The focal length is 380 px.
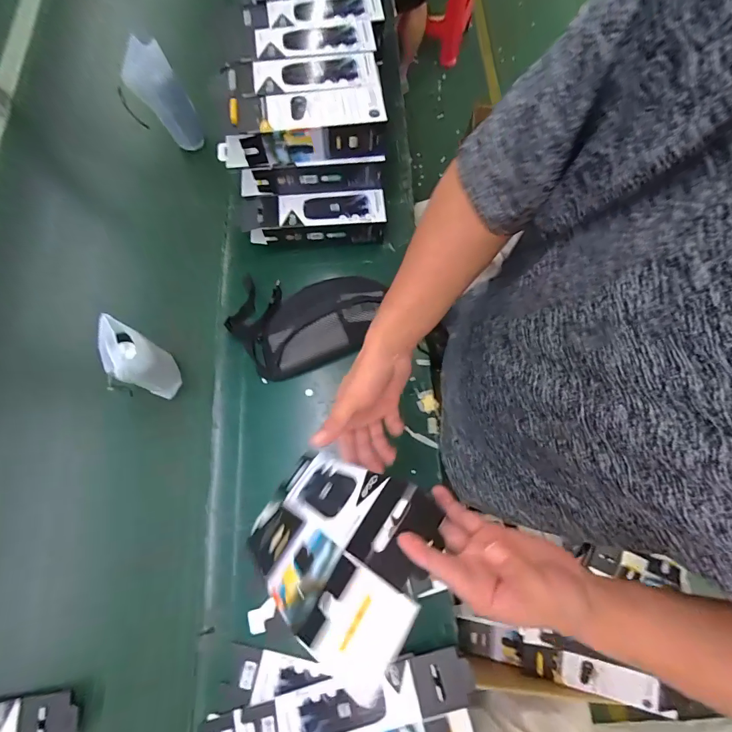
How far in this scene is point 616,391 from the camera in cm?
26.6

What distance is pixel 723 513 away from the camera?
209 mm

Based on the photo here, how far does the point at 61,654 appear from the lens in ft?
1.903

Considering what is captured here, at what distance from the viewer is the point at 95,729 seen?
21.75 inches

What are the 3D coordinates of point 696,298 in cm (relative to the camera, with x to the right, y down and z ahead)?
(17.2, -3.5, 19.7)

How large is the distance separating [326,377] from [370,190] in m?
0.371

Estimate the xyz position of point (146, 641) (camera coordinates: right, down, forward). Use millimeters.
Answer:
(-357, 449, 619)

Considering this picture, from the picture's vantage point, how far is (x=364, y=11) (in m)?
0.675

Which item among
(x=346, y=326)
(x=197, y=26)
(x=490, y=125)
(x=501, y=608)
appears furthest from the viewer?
(x=197, y=26)

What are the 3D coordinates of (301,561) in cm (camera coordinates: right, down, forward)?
(-6.1, 18.5, 36.0)

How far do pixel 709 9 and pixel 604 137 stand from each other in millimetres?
72

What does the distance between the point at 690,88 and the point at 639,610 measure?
34.5 cm

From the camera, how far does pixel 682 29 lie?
0.198 metres

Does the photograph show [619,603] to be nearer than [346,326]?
Yes

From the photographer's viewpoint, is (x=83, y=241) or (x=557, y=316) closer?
(x=557, y=316)

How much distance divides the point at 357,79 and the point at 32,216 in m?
0.938

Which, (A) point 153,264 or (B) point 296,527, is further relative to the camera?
(A) point 153,264

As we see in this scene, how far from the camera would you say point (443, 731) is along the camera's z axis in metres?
0.537

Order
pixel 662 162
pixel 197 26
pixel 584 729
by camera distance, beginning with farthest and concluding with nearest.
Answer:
pixel 584 729 > pixel 197 26 > pixel 662 162

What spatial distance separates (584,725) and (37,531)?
144.5 centimetres

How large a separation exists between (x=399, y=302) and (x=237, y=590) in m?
0.536

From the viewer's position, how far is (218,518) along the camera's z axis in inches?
25.39

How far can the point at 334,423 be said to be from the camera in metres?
0.372
